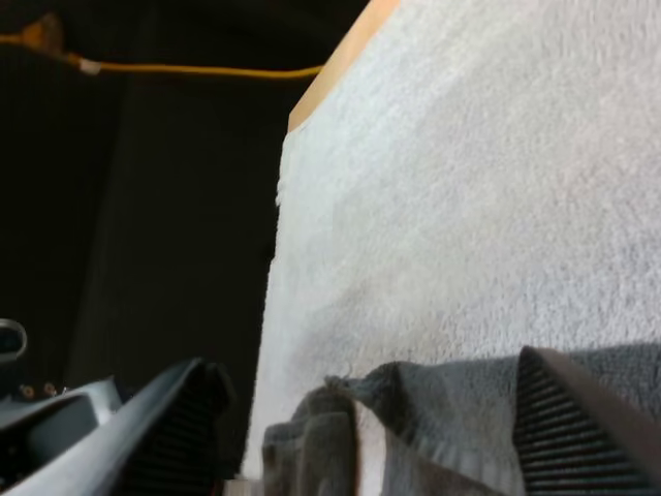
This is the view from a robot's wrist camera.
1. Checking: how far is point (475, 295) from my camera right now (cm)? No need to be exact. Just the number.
33
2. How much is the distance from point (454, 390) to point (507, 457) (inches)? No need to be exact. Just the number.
2
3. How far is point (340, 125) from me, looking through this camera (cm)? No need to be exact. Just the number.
58
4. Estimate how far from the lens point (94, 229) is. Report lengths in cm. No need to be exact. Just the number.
110
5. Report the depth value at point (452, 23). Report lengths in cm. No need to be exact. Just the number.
41
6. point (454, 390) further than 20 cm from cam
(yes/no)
Yes
